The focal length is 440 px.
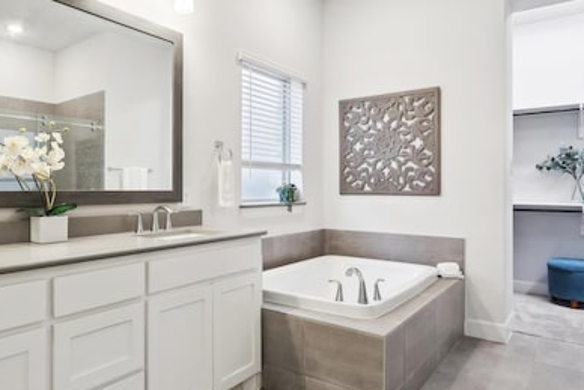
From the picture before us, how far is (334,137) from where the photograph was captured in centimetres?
410

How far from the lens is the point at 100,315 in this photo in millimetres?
1580

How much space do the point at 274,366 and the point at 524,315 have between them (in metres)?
2.73

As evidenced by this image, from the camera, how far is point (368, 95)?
3.93 meters

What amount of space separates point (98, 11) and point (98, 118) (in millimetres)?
549

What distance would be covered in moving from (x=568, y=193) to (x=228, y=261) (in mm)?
4088

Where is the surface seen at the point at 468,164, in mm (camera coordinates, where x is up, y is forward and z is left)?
(235, 3544, -1341)

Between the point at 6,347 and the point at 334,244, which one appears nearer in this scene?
the point at 6,347

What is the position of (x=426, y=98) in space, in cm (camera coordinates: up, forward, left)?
(78, 367, -107)

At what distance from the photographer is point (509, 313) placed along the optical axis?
3.57m

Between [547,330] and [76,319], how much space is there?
3.62 m

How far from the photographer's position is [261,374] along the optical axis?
8.21 ft

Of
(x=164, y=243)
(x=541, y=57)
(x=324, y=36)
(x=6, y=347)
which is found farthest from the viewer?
(x=541, y=57)

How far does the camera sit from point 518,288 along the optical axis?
502cm

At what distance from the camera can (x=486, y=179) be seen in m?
3.48

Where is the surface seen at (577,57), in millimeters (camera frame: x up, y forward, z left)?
(1392, 4760, -2852)

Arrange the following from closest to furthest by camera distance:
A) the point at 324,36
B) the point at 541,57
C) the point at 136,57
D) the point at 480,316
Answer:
1. the point at 136,57
2. the point at 480,316
3. the point at 324,36
4. the point at 541,57

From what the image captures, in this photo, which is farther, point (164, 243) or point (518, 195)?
point (518, 195)

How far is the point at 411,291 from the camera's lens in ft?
9.34

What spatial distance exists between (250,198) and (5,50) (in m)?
1.88

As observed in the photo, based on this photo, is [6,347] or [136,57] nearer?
[6,347]

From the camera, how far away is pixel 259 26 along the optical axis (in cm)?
330

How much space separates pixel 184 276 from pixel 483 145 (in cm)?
257
